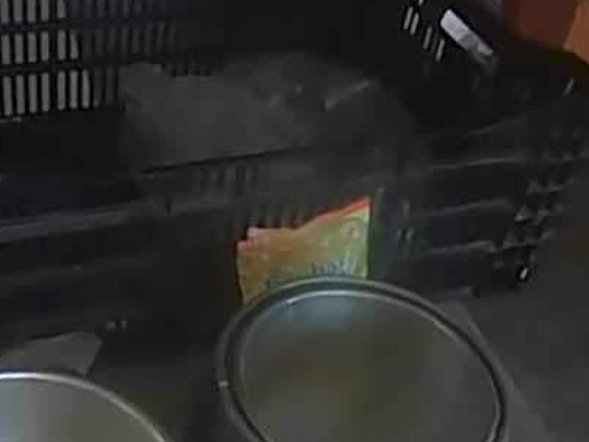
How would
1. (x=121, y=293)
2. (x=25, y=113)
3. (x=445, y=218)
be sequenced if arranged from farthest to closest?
(x=25, y=113)
(x=445, y=218)
(x=121, y=293)

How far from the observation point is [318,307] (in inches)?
26.41

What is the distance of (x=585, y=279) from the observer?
2226mm

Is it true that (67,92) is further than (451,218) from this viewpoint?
Yes

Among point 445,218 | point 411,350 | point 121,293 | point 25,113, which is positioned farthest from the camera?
point 25,113

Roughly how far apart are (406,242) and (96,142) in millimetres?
399

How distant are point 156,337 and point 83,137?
364 mm

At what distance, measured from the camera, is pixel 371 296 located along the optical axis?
26.28 inches

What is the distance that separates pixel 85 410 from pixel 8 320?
0.144 meters

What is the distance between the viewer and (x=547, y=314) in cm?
206.0

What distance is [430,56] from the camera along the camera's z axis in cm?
106.3

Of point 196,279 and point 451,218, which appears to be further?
point 451,218

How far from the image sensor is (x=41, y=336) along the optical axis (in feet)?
2.360

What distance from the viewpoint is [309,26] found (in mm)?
1097

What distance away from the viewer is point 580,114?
820mm

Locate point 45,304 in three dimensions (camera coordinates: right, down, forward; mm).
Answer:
(-192, 64, 710)

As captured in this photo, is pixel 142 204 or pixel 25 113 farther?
pixel 25 113

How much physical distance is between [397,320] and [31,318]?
0.915 ft

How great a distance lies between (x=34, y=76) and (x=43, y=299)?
383mm

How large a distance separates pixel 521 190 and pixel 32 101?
0.527 metres

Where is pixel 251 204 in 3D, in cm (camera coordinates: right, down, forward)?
(-3.4, -1.2, 73.1)

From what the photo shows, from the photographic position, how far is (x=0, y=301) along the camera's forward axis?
2.253 ft

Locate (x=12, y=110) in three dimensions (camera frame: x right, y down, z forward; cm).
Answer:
(-31.1, -12.3, 101.7)
